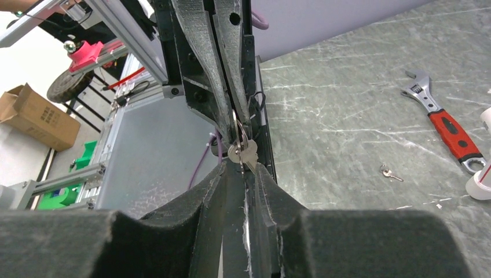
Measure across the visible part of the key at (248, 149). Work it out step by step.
Physical size ~ 1.4 cm
Endpoints: (242, 161), (253, 141)
Apparent size = sqrt((253 - 242)**2 + (161 - 141)**2) = 23 px
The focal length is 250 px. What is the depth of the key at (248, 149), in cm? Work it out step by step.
Distance from the camera = focal length * physical size / apparent size = 250 * 1.4 / 23 = 15.2 cm
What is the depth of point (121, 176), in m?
0.704
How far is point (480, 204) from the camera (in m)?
0.379
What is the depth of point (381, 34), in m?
0.653
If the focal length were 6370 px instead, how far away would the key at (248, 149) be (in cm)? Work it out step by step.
Distance from the camera = focal length * physical size / apparent size = 6370 * 1.4 / 23 = 387.7 cm
